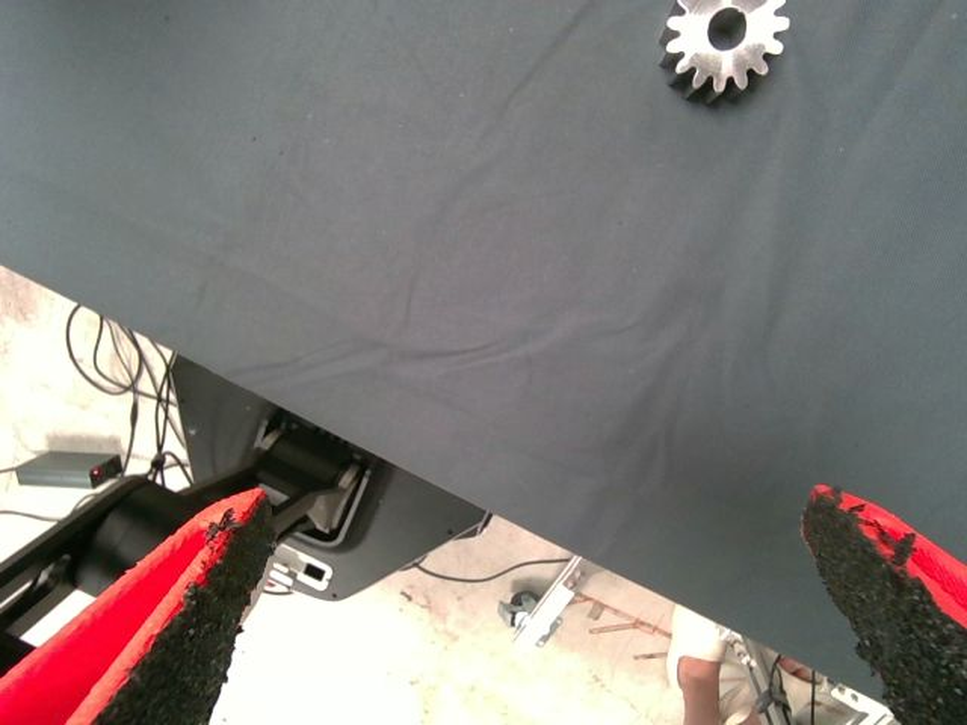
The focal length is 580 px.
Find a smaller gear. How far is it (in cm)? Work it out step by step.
Location: (716, 41)
Edge pixels: (667, 51), (781, 51)
Span in pixels = 781 - 667 = 114 px
Actual span ≈ 4.9 cm
Distance = focal length × actual span / span in pixels = 580 × 4.9 / 114 = 24.9 cm
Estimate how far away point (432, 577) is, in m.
1.318
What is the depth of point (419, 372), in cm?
33.9
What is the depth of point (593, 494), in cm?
34.3
